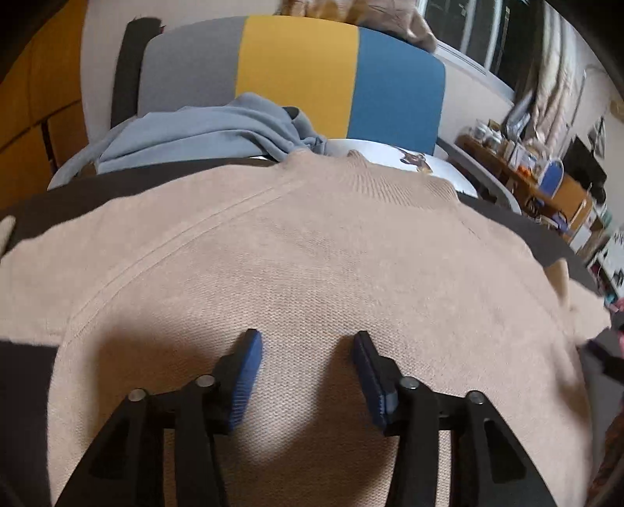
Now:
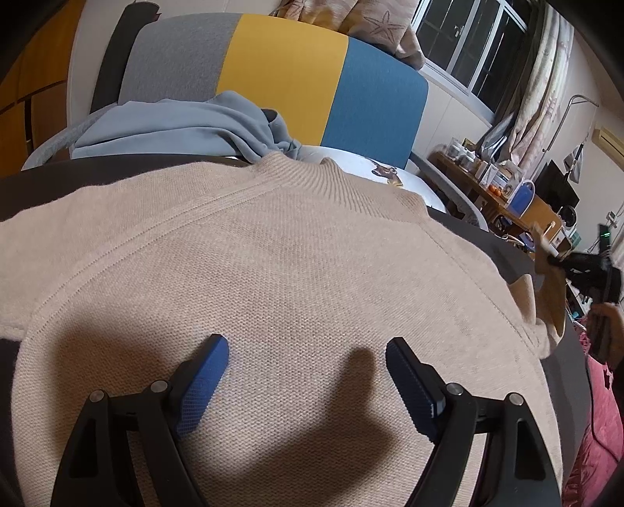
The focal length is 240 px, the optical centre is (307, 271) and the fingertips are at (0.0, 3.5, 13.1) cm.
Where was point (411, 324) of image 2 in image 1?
[443, 314]
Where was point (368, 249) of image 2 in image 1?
[399, 239]
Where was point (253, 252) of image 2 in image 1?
[284, 249]
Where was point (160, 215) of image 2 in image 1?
[192, 218]
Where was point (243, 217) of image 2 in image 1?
[273, 215]
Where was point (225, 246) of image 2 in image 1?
[255, 244]
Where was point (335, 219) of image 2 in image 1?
[365, 212]
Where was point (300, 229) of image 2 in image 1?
[330, 224]
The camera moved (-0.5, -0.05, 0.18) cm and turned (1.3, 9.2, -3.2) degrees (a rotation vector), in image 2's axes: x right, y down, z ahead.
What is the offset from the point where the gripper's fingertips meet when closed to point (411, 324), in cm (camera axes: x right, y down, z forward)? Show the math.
Same point in image 1: (443, 314)
Lens distortion: too large to triangulate
Depth by eye ≈ 15.7 cm
Right of the camera ≈ 7.4 cm
Down from the camera ≈ 3.8 cm
From the fingertips = (right, down, depth) − fingertips = (7.4, 3.8, 15.7) − (0.0, 3.5, 13.1) = (7.4, 0.3, 2.6) cm
Is that point where the fingertips would close? no
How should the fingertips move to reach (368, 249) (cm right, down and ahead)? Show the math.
Same point in image 1: (399, 239)
Lens distortion: too large to triangulate
Depth by eye ≈ 20.3 cm
Right of the camera = (x − centre x) × depth ÷ focal length = (368 − 307) × 20.3 ÷ 240 = 5.2 cm
Down from the camera = (y − centre y) × depth ÷ focal length = (249 − 271) × 20.3 ÷ 240 = -1.9 cm
From the fingertips = (right, down, depth) − fingertips = (5.2, -1.9, 20.3) − (0.0, 3.5, 13.1) = (5.2, -5.4, 7.2) cm
Is that point where the fingertips would close? no
